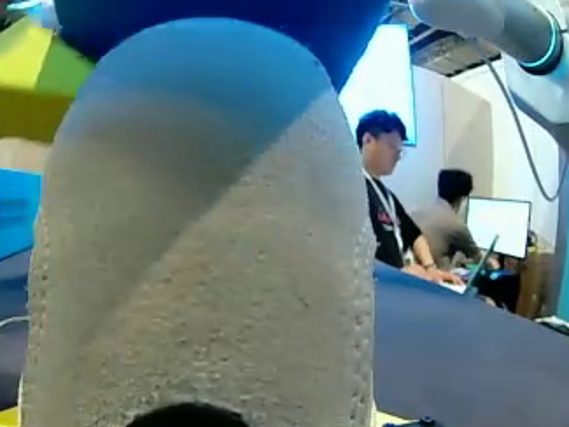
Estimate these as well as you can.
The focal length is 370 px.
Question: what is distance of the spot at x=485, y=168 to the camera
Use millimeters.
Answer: roughly 2778 mm

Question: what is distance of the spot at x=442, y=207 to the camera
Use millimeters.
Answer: roughly 2010 mm

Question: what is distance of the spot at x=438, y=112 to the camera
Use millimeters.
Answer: roughly 2476 mm

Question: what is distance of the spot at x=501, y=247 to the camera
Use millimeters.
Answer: roughly 2224 mm

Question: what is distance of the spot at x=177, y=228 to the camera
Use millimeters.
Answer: roughly 61 mm

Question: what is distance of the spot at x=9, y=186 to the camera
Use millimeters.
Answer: roughly 450 mm

